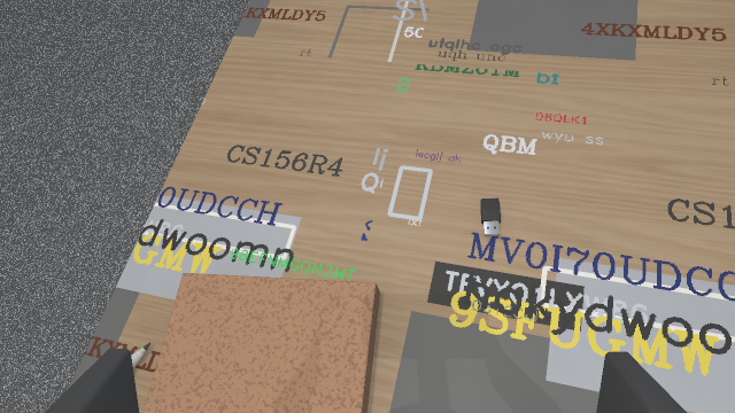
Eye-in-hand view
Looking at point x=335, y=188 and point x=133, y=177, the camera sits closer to point x=335, y=188.
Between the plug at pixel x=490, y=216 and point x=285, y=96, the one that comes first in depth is the plug at pixel x=490, y=216.
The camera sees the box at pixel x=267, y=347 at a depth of 393 mm.
